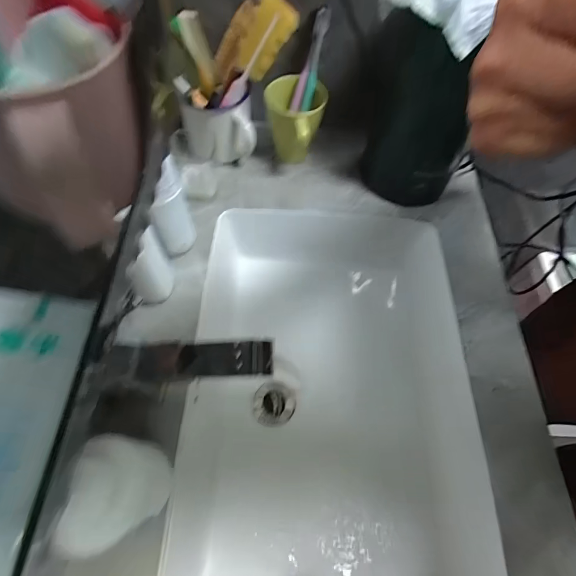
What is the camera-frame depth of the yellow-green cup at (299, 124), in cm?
50.7
